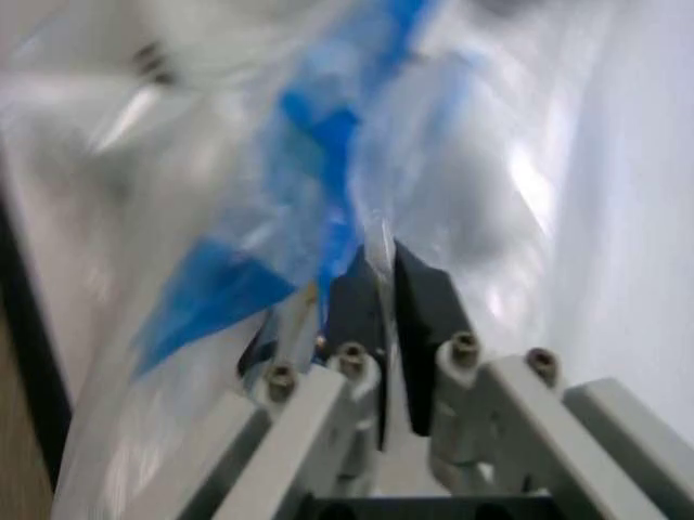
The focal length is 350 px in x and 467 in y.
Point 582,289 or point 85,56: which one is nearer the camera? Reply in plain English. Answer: In the comparison between point 582,289 and point 85,56, the closer to the camera is point 582,289.
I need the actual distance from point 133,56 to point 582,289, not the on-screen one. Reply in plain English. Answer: The actual distance between point 133,56 and point 582,289 is close to 0.326 metres.
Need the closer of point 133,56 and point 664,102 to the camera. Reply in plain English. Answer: Of point 133,56 and point 664,102, the shallower in depth is point 664,102.
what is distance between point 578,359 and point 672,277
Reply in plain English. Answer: Point 578,359 and point 672,277 are 0.062 metres apart.
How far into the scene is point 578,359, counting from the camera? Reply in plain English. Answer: As far as I can tell, point 578,359 is 0.220 metres from the camera.
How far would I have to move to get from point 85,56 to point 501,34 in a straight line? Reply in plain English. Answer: The estimated distance from point 501,34 to point 85,56 is 0.288 metres.
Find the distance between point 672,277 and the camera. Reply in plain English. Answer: From the lens, point 672,277 is about 0.206 metres away.
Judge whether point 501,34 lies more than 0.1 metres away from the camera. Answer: yes
